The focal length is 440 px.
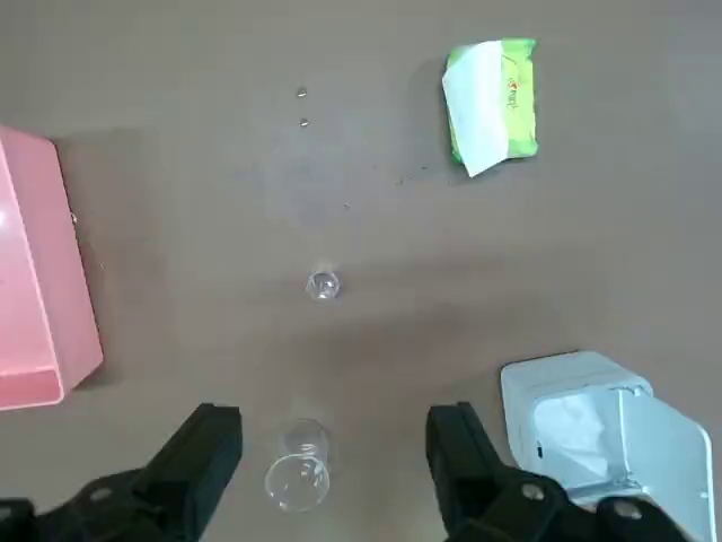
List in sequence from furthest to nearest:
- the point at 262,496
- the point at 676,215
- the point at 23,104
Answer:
the point at 262,496, the point at 676,215, the point at 23,104

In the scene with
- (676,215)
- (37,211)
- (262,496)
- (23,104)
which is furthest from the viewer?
(262,496)

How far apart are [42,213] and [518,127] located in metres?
0.560

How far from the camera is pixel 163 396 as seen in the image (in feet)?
2.002

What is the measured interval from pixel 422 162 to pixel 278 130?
189 millimetres

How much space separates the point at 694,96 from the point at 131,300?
789 millimetres

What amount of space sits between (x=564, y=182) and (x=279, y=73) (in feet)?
1.294

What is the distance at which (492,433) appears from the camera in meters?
0.631

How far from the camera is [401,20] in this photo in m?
0.537

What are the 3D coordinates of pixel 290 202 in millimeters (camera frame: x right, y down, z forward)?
(-96, -95, 570)

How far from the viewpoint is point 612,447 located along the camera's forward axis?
1.792 feet

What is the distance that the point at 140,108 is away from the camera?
21.52 inches

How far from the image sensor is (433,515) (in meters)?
0.654

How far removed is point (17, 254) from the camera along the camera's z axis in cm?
56.9

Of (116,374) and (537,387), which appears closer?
(537,387)

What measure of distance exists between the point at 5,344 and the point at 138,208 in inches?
10.52

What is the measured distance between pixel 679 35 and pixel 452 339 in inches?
19.00

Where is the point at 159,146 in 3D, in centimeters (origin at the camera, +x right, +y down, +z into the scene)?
(-26.2, -16.5, 55.5)

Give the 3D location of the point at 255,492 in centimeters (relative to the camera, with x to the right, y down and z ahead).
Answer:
(-16.0, 32.0, 63.8)

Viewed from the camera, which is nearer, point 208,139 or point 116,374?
point 208,139

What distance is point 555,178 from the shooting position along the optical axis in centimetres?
57.4

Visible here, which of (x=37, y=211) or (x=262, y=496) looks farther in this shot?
(x=262, y=496)

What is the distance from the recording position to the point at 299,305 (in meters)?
0.593
